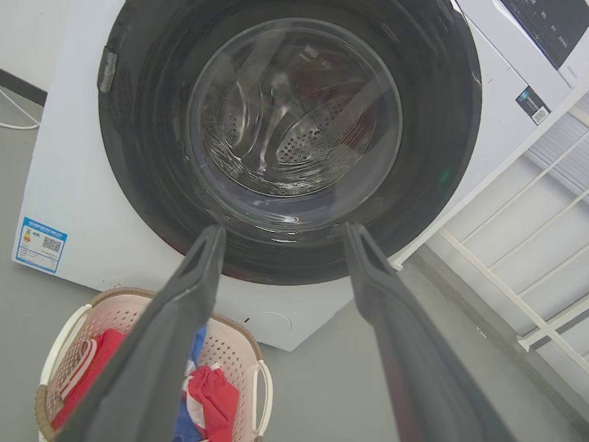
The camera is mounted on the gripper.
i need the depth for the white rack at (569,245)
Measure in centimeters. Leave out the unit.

144.9

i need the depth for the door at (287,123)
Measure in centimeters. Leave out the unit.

45.2

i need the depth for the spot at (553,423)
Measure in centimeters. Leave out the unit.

126.5

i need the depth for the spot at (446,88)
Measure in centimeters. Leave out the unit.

36.2

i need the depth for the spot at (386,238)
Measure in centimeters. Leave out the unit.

48.5

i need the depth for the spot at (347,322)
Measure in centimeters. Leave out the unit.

99.7

